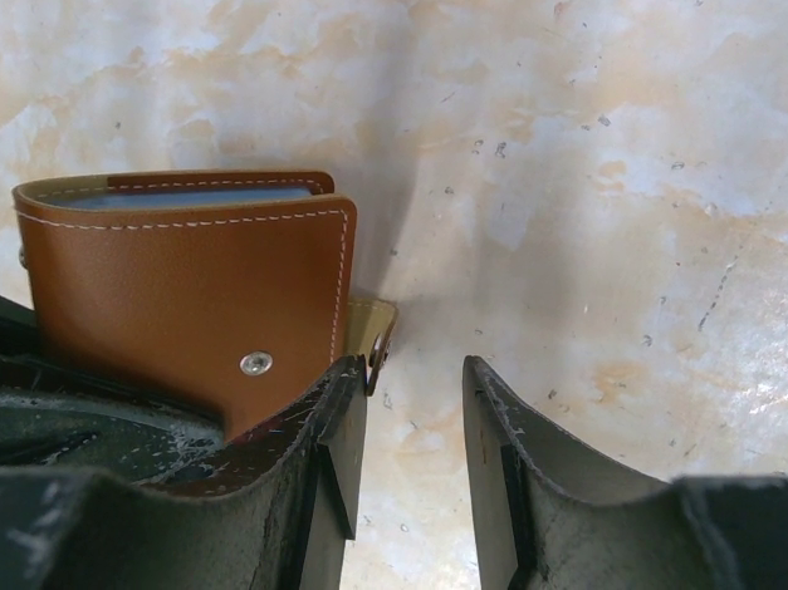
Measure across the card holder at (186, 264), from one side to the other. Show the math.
Actual span ≈ 6.6 cm
Opposite edges: (200, 171), (212, 408)
Apparent span = √((212 − 200)² + (408 − 171)²) = 237 px
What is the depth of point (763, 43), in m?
0.13
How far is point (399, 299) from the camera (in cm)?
17.3
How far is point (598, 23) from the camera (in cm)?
14.0
